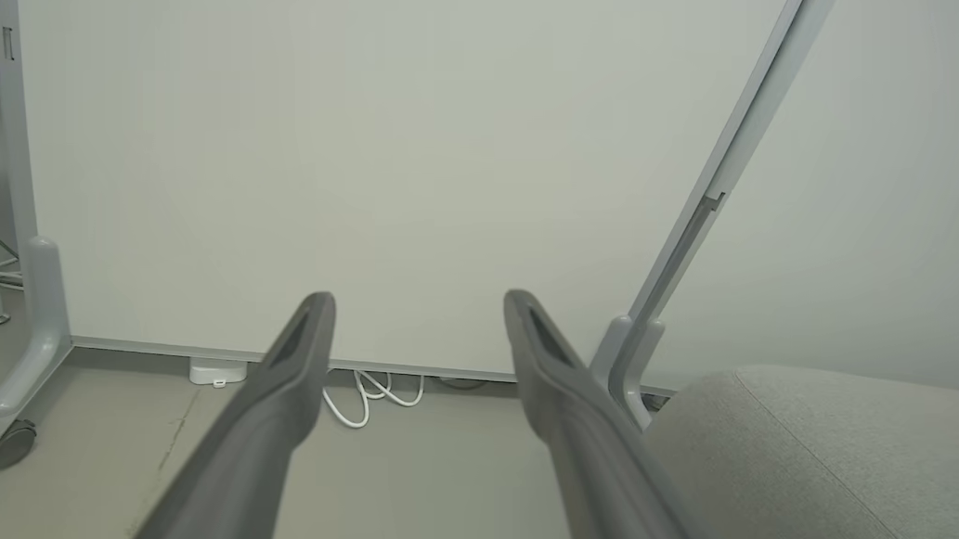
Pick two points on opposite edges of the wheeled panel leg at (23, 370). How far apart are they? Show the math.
Real span ≈ 24.6 cm
Endpoints: (3, 436), (58, 258)
Apparent span = sqrt((58 - 3)^2 + (436 - 258)^2) = 186 px
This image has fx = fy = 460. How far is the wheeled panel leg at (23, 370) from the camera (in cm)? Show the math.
Depth = focal length * real span / apparent span = 460 * 24.6 / 186 = 60.8 cm
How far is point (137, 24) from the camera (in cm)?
52.1
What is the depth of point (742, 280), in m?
0.86
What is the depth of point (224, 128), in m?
0.59
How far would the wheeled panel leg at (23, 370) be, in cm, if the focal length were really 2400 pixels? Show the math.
Depth = focal length * real span / apparent span = 2400 * 24.6 / 186 = 317.4 cm
